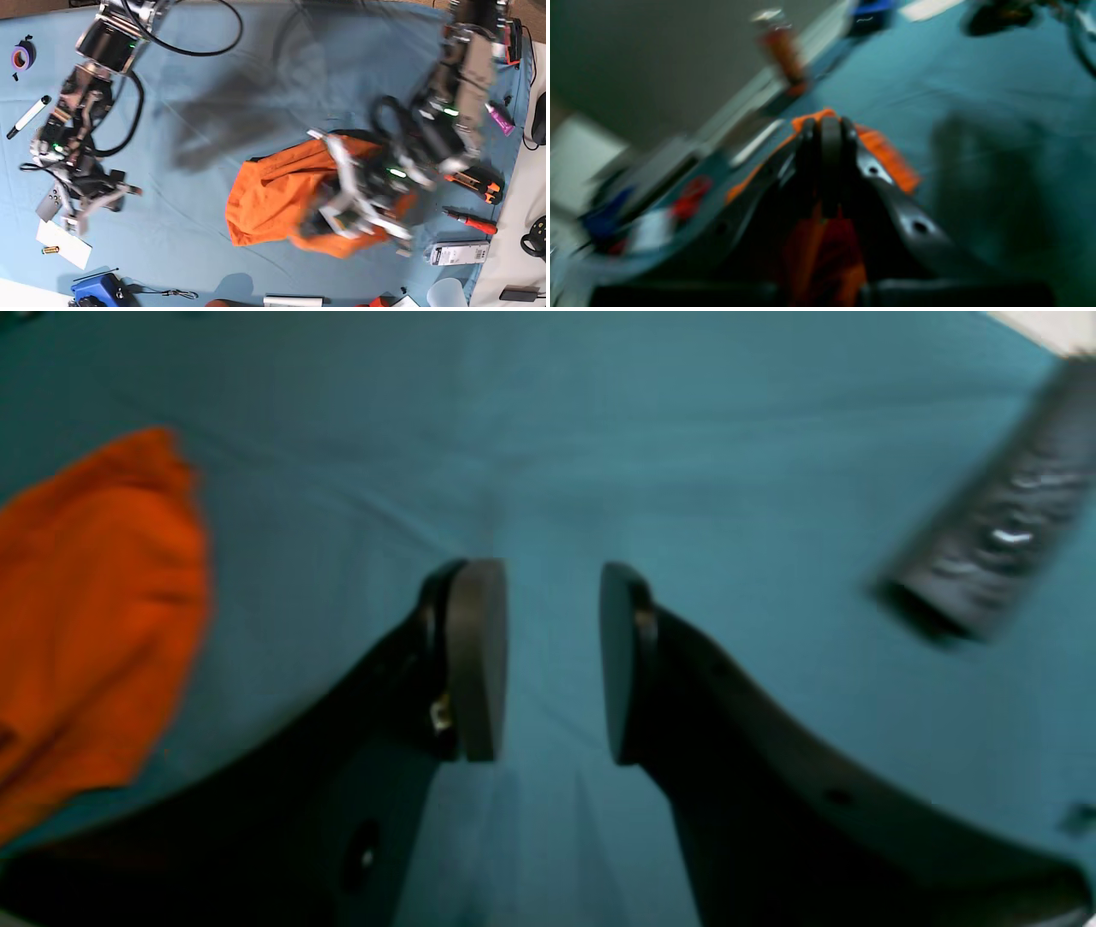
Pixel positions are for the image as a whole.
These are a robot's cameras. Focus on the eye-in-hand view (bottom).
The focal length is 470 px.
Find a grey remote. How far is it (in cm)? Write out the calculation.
Location: (985, 552)
Edge pixels: (988, 466), (1068, 533)
Span in pixels = √((1068 − 988)² + (533 − 466)²) = 104 px
True span ≈ 4.3 cm
Distance from the camera = focal length × true span / span in pixels = 470 × 4.3 / 104 = 19.4 cm
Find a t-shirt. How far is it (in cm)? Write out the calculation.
Location: (93, 610)
Edge pixels: (106, 445), (106, 788)
Span in pixels = 788 − 445 = 343 px
True span ≈ 16.9 cm
Distance from the camera = focal length × true span / span in pixels = 470 × 16.9 / 343 = 23.2 cm
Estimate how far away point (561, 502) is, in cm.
21.6
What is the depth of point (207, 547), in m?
0.23
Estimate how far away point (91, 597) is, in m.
0.21
